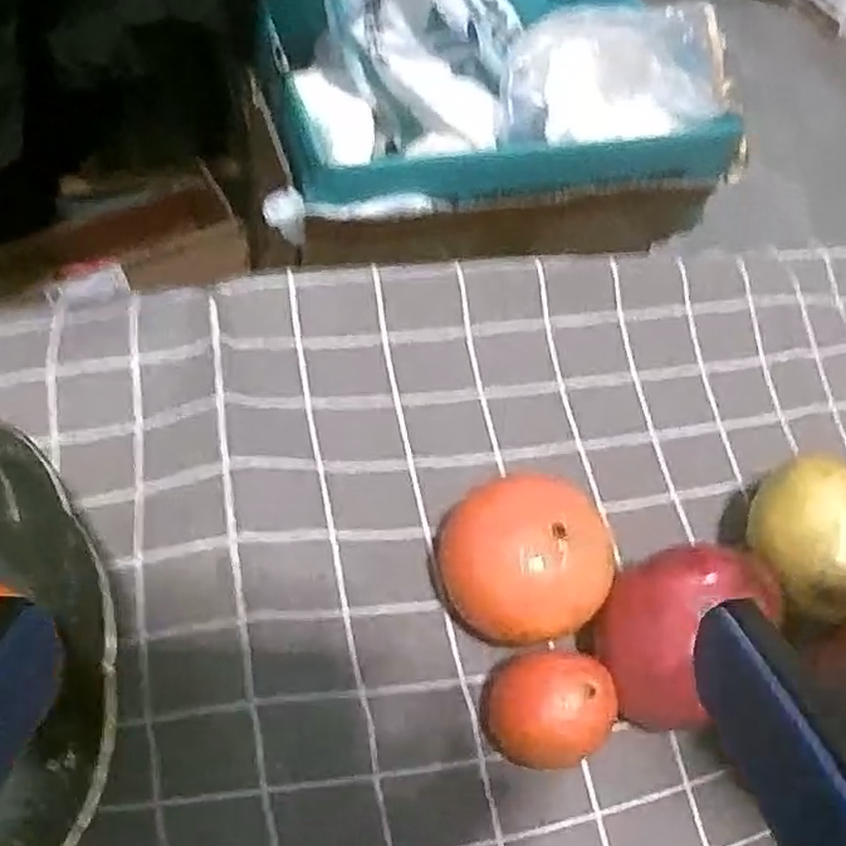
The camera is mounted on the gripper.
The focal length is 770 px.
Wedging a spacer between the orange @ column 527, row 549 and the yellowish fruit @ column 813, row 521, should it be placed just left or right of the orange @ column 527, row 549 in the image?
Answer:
right
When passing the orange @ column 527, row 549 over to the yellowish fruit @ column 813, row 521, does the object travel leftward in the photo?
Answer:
no
